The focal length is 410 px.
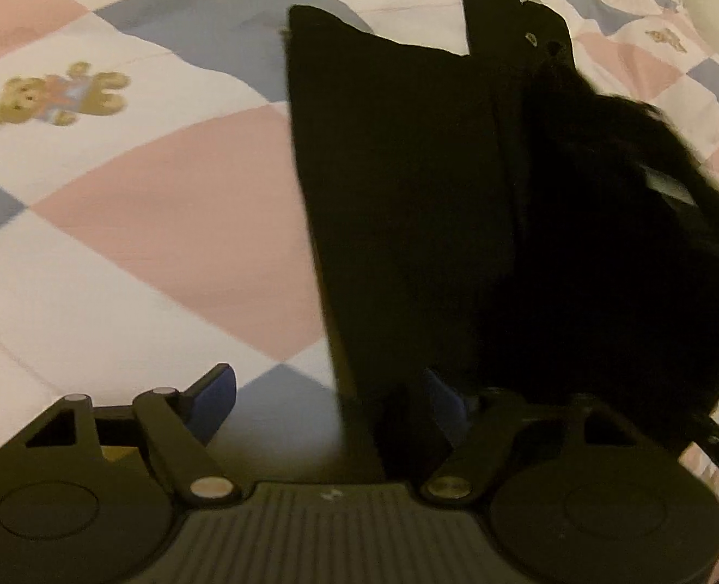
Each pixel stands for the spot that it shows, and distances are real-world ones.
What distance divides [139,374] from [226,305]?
0.05m

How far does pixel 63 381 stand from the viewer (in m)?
0.14

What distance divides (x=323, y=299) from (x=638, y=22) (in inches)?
26.47

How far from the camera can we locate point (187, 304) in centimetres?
16.3

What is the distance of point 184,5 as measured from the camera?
0.18 m

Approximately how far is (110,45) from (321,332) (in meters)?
0.20

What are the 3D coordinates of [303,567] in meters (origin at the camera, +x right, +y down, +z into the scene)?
(-0.007, 0.038, 0.045)

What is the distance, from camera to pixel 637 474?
0.06 m

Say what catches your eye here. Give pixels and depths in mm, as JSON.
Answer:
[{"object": "checked quilt", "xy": [148, 229], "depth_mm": 161}, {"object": "black garment", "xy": [420, 209], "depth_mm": 215}]

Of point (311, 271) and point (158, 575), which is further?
point (311, 271)

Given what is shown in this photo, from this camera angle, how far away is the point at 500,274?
0.743ft

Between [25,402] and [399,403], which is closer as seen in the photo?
[25,402]

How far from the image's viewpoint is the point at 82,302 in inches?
5.66

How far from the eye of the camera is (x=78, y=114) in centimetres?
15.2

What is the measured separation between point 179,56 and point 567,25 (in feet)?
1.50

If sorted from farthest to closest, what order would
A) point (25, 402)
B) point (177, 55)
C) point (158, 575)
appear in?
point (177, 55) → point (25, 402) → point (158, 575)

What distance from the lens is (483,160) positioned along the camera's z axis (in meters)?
0.24

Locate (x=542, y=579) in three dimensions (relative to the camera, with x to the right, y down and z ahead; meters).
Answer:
(0.025, 0.039, 0.040)
